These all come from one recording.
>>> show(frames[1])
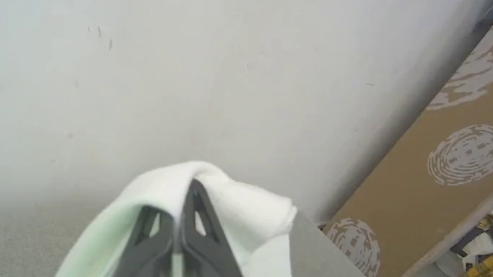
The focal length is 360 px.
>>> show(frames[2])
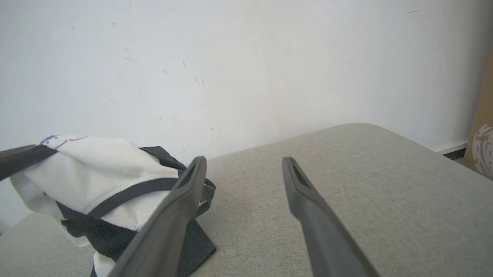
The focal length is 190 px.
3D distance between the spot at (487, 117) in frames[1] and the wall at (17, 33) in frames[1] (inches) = 40.8
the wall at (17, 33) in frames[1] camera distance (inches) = 14.7
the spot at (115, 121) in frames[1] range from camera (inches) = 20.7
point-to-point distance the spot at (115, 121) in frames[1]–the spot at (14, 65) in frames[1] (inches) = 6.6
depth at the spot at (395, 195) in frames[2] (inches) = 10.0
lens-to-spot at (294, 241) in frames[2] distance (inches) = 9.1
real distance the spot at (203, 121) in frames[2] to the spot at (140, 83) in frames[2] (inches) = 8.6
